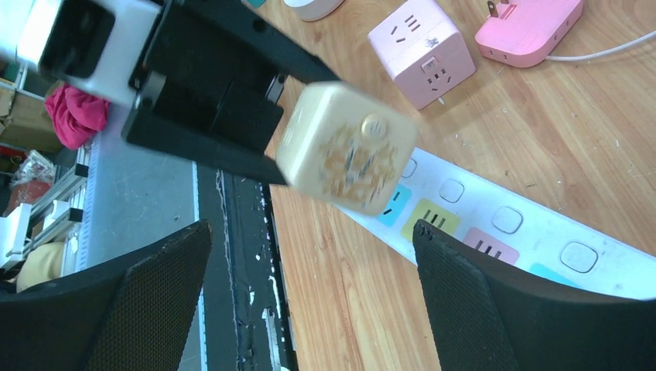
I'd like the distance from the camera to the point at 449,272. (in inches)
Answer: 4.1
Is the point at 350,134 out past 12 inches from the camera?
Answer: No.
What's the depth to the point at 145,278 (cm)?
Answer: 9.4
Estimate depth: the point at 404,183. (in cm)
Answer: 26.4
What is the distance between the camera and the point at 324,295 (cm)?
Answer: 31.4
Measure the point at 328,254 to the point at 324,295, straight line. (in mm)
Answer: 38
